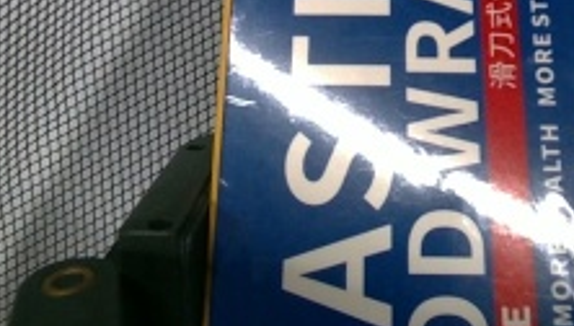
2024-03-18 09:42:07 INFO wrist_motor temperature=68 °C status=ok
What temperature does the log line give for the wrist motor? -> 68 °C
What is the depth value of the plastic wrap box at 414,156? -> Around 0.075 metres.
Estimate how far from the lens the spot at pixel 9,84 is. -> Around 0.207 metres.
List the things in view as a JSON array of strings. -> ["blue box with white lettering", "dark gripper part", "black mesh surface"]
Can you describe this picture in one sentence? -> A close-up of a glossy blue box with large white letters and a red stripe, turned on its side next to a dark gripper part, with a black mesh surface behind them.
